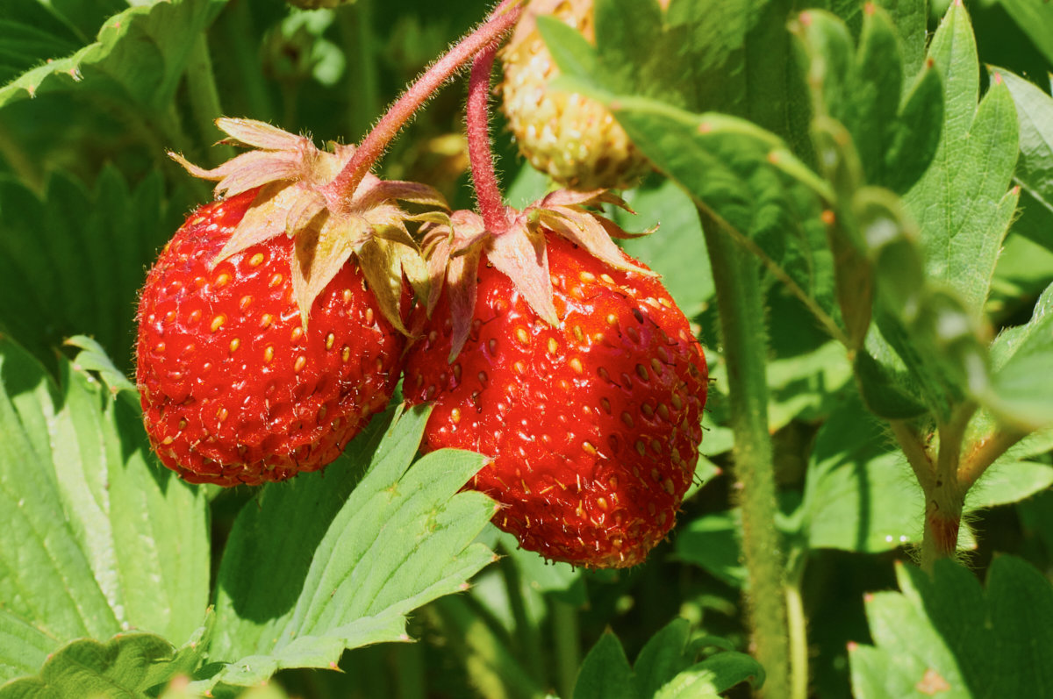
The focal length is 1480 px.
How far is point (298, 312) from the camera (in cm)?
12.2
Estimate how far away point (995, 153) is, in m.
0.116
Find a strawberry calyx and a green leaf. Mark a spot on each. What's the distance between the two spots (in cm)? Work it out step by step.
Strawberry calyx: at (320, 213), depth ≈ 12.3 cm
Green leaf: at (347, 553), depth ≈ 12.3 cm
Offset in the image plane ≈ 2.8 cm
Depth offset = 12.3 − 12.3 = 0.0 cm
Distance = √(offset in the image plane² + depth offset²) = √(2.8² + 0.0²) = 2.8 cm
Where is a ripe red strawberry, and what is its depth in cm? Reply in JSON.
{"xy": [570, 405], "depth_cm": 11.9}
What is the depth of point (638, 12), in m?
0.098
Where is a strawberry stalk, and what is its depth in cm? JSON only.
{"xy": [481, 145], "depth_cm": 12.4}
